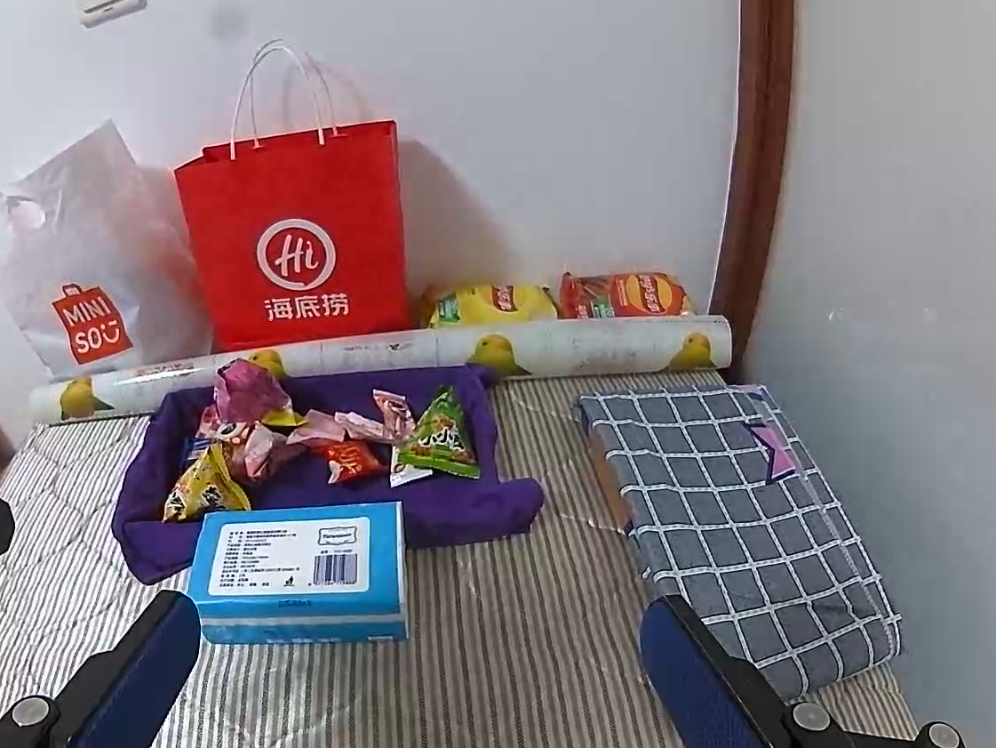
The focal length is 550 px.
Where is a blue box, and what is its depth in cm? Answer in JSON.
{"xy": [274, 575], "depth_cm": 36.0}
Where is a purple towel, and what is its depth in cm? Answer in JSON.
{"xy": [442, 510], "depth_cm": 42.7}
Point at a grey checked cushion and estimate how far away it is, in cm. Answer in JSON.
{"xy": [768, 558], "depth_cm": 37.8}
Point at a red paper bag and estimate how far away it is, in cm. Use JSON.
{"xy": [294, 221], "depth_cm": 51.9}
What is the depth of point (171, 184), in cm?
58.1
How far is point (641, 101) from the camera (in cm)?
54.7
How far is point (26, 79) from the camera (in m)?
0.445
